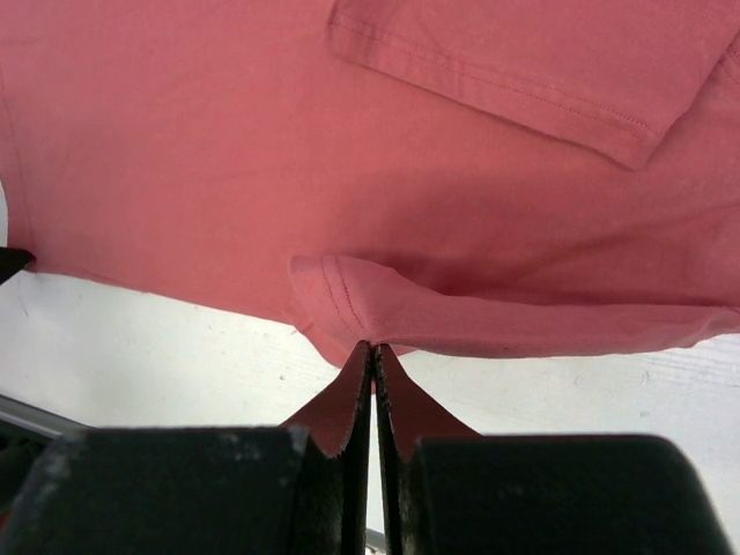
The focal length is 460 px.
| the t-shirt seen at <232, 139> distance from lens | 31.8 centimetres |
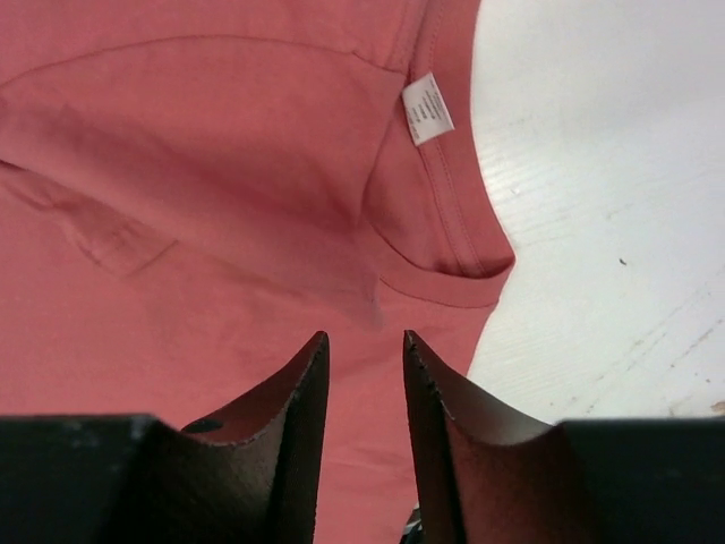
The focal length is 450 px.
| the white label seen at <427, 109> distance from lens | 19.9 centimetres |
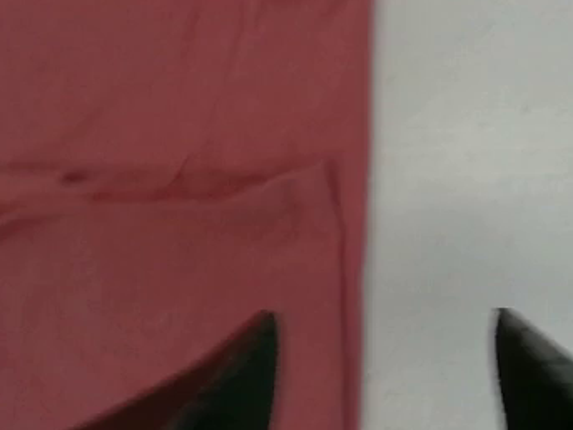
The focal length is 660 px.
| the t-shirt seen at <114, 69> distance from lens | 35.8 centimetres |
